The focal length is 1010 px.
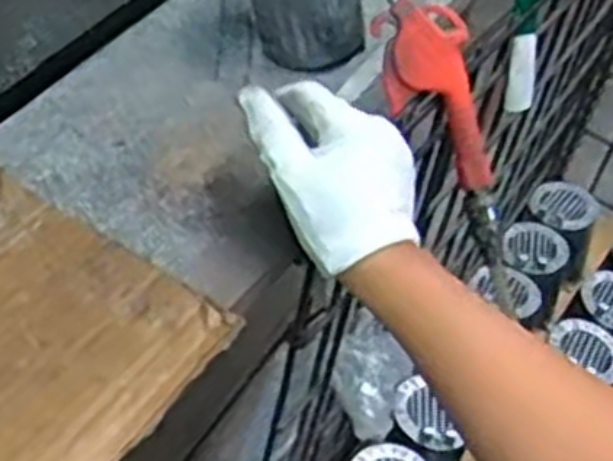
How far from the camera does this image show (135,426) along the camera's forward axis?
1.614ft

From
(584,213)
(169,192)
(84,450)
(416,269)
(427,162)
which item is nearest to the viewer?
(84,450)

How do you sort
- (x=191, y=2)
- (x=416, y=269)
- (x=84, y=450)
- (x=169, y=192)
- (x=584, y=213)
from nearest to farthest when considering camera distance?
1. (x=84, y=450)
2. (x=416, y=269)
3. (x=169, y=192)
4. (x=191, y=2)
5. (x=584, y=213)

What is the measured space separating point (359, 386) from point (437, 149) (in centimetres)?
19.5

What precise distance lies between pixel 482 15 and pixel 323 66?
252 mm

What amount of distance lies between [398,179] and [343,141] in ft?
0.131

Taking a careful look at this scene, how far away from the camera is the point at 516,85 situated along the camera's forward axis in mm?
806

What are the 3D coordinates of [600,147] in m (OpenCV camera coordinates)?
(0.435, -0.122, 1.476)

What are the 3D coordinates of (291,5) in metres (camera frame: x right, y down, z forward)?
(-0.012, -0.176, 0.777)

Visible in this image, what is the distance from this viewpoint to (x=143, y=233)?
0.589 meters

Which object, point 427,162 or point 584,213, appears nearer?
point 427,162

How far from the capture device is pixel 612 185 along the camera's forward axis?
4.992ft

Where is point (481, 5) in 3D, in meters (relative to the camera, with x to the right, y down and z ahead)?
(0.174, -0.223, 0.984)

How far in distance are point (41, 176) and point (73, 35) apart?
173 millimetres

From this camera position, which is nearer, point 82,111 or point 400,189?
point 400,189

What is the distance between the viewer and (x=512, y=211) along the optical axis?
129.9 cm

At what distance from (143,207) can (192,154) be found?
57mm

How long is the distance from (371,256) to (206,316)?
93mm

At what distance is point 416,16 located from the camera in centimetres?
65.2

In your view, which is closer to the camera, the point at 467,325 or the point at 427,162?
the point at 467,325

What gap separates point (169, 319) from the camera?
21.09 inches

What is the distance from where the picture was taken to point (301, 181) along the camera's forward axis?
554 millimetres

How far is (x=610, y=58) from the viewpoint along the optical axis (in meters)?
1.421
